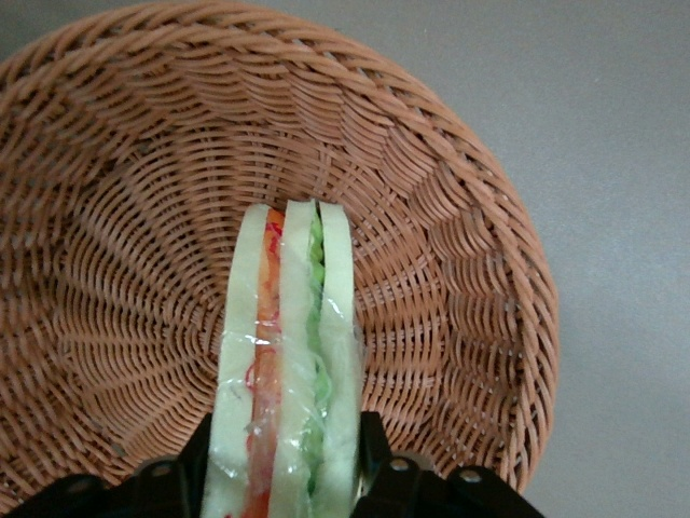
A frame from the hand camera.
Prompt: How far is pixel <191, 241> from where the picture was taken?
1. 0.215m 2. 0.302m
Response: 1

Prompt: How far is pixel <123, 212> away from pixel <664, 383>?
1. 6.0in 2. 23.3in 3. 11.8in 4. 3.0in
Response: 3

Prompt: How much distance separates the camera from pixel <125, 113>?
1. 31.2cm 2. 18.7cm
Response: 2

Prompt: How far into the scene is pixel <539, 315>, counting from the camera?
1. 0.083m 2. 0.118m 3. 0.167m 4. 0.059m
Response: 3

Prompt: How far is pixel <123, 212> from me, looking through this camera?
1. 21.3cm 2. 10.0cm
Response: 1

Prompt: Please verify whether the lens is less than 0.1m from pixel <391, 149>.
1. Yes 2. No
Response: 2

